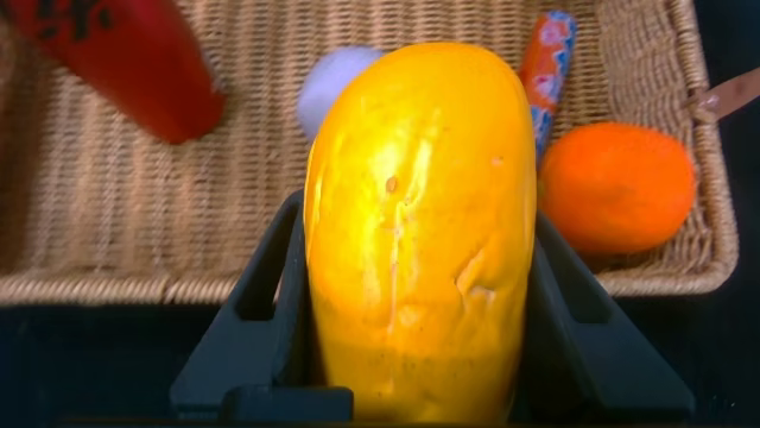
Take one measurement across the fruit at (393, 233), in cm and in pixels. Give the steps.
Actual size ≈ 5.6 cm
Edges: (304, 233), (533, 233)
Size in pixels = 533 - 304 = 229 px
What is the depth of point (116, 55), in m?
0.151
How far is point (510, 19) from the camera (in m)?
0.273
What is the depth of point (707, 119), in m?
0.203
